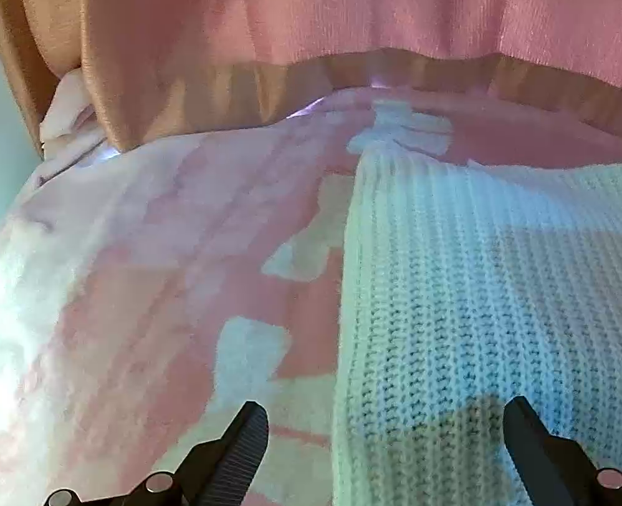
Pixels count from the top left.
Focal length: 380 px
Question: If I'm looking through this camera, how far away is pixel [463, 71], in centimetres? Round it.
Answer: 34 cm

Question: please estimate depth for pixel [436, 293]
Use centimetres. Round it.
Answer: 14 cm

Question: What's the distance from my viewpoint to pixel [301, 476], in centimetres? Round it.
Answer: 15 cm

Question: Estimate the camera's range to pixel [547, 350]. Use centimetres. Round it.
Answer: 11 cm

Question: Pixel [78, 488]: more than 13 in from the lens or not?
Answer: no

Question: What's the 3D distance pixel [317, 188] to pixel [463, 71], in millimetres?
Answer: 197 mm

